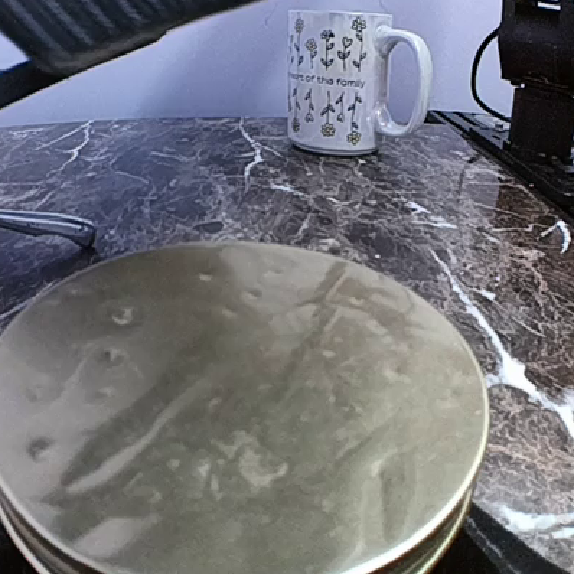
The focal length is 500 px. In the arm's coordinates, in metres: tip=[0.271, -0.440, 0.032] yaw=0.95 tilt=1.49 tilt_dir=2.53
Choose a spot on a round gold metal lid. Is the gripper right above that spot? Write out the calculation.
Round gold metal lid: at (228, 421)
Where the gripper would land: (233, 521)
Gap right in the image ≈ 0.001 m
Gap up in the image ≈ -0.009 m, ignoring height (the point only appears above the landing spot because of the viewpoint)
Image right, in the arm's axes = (cos(yaw), sin(yaw)) = (cos(0.95), sin(0.95)) = (0.582, 0.813)
Image up, in the arm's axes = (-sin(yaw), cos(yaw)) = (-0.813, 0.582)
Move = gap right · image right + gap up · image up = 0.001 · (0.582, 0.813) + (-0.009) · (-0.813, 0.582) = (0.008, -0.004) m
Goal = tip + move = (0.271, -0.440) + (0.008, -0.004) = (0.279, -0.444) m
Distance to move = √(0.008² + (-0.004)²) = 0.009 m
Lined up (within 0.02 m)? 0.009 < 0.02, so yes
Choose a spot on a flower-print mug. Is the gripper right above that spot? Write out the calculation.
Flower-print mug: at (341, 51)
Where the gripper would land: (233, 521)
Gap right in the image ≈ 0.089 m
Gap up in the image ≈ 0.329 m
Image right, in the arm's axes = (cos(yaw), sin(yaw)) = (cos(0.95), sin(0.95)) = (0.582, 0.813)
Image up, in the arm's axes = (-sin(yaw), cos(yaw)) = (-0.813, 0.582)
Move = gap right · image right + gap up · image up = 0.089 · (0.582, 0.813) + 0.329 · (-0.813, 0.582) = (-0.216, 0.264) m
Goal = tip + move = (0.271, -0.440) + (-0.216, 0.264) = (0.055, -0.176) m
Distance to move = √((-0.216)² + 0.264²) = 0.341 m
Lined up (within 0.02 m)? 0.341 ≥ 0.02, so no
